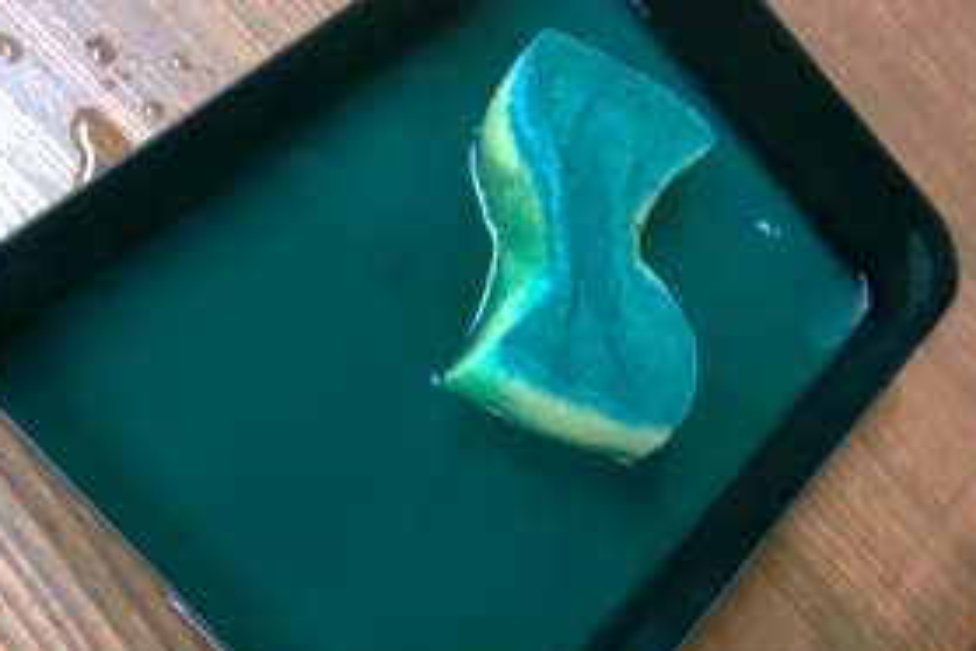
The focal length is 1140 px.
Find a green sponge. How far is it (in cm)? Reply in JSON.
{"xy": [578, 362], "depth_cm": 31.7}
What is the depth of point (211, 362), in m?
0.307
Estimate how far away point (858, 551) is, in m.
0.381
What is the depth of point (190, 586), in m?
0.294
